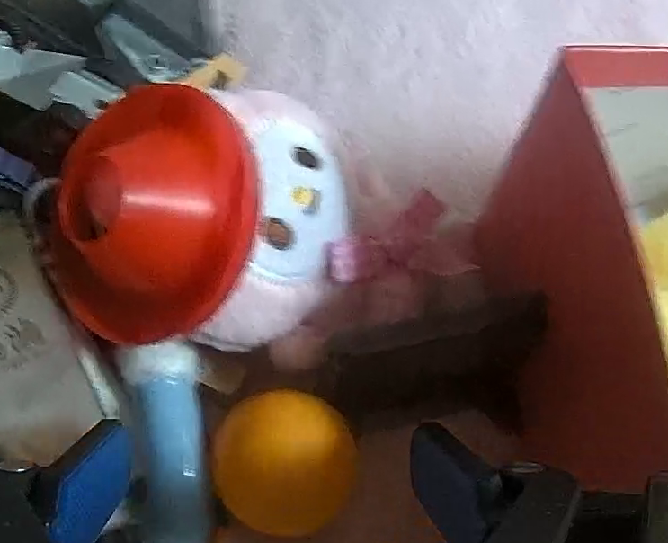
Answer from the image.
Does the gap between the lens and the pink plush toy at pixel column 291, row 225 exceed 35 centimeters? True or false?
False.
Does the gap between the lens and the light blue curved handle at pixel column 170, row 440 exceed 30 centimeters? True or false?
False.
Does the gap between the lens and the red cone-shaped hat at pixel column 156, row 211 exceed 20 centimeters? True or false?
False.
Does the gap between the lens and pixel column 331, row 91 exceed 40 centimeters? True or false?
False.
